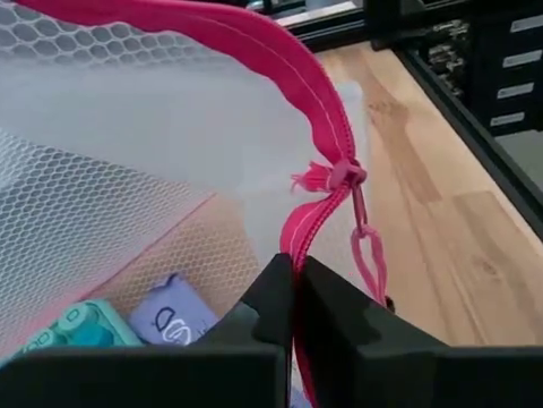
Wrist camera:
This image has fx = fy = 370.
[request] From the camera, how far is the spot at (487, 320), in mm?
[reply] 179
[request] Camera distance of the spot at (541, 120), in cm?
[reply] 53
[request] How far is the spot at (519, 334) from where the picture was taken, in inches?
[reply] 7
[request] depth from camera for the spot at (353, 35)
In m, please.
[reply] 0.47
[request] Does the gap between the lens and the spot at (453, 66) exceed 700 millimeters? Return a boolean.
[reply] false
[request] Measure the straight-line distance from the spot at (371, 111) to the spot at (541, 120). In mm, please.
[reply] 351
